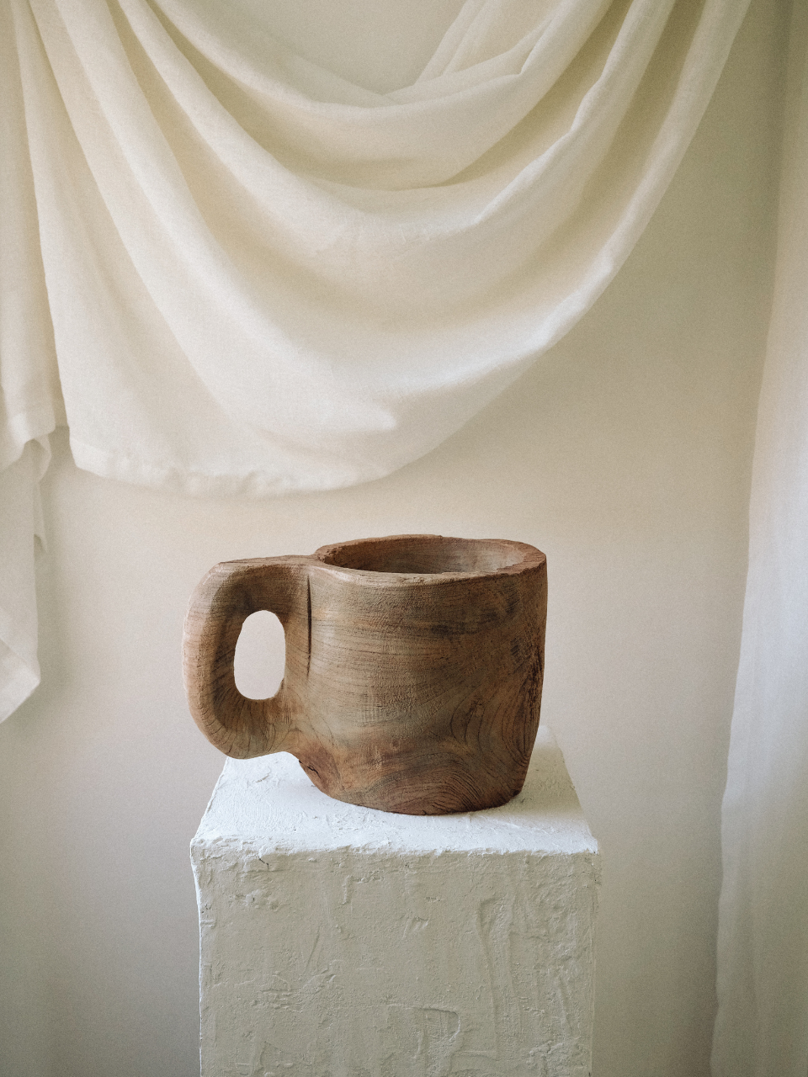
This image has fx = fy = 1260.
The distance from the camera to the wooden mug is 24 inches.
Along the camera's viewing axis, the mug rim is 28 inches out.
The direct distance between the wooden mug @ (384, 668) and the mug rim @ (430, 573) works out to 4 inches.
